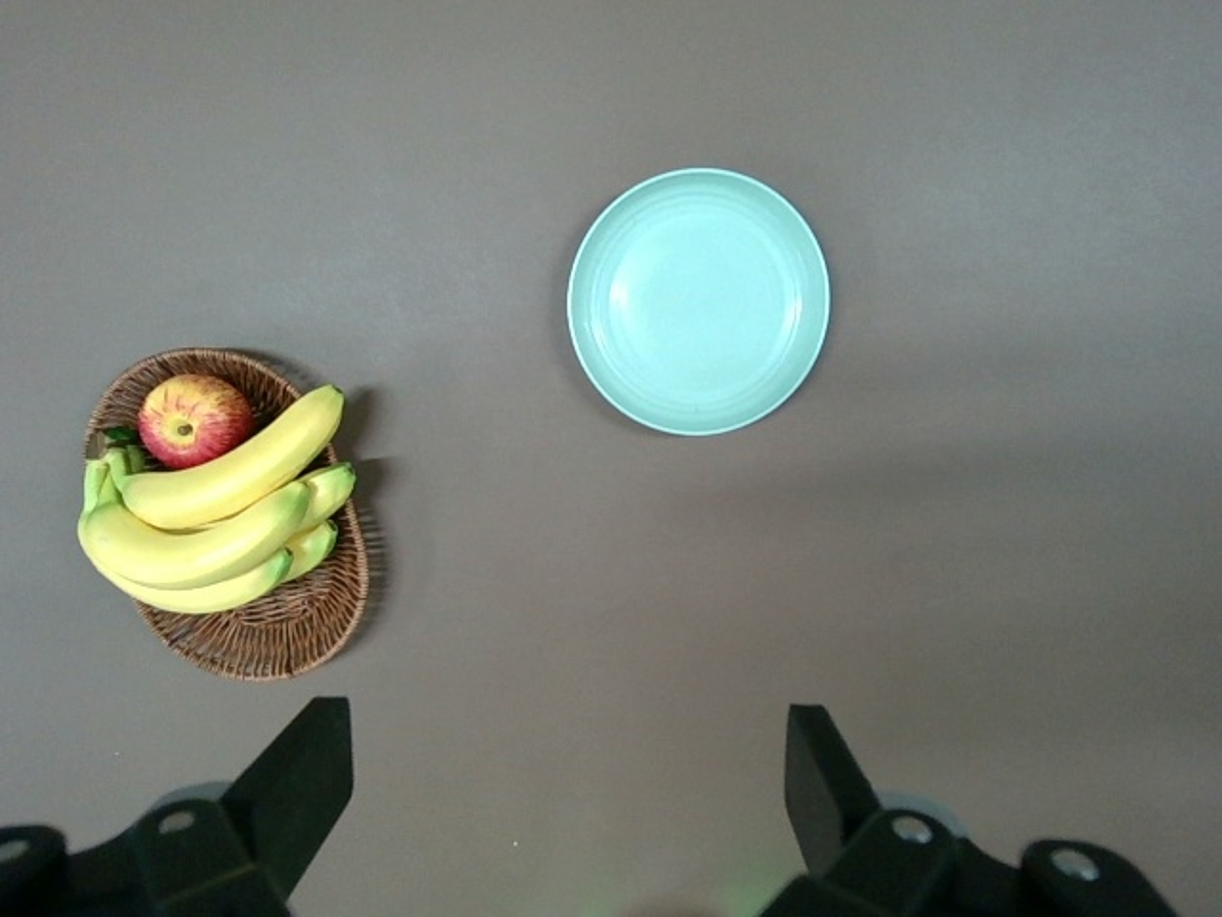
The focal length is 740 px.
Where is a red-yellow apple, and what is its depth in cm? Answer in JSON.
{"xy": [193, 419], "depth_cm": 53.5}
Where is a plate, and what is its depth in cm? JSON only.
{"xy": [697, 281], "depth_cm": 57.5}
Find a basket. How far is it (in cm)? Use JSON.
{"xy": [281, 635], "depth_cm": 62.3}
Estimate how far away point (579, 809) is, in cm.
67.0
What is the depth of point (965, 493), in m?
0.610
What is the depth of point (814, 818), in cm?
12.8
